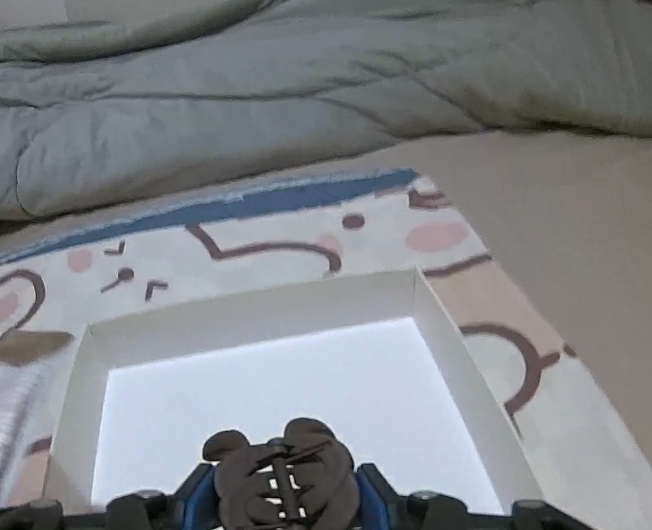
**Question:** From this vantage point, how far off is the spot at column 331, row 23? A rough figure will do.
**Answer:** It's roughly 81 cm from the lens.

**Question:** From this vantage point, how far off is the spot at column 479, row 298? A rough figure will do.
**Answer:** It's roughly 40 cm from the lens.

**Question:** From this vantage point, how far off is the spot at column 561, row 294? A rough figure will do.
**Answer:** It's roughly 44 cm from the lens.

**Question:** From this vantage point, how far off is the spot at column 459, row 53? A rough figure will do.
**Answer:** It's roughly 74 cm from the lens.

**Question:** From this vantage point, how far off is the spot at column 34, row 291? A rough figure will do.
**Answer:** It's roughly 46 cm from the lens.

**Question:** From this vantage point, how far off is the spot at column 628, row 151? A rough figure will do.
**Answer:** It's roughly 73 cm from the lens.

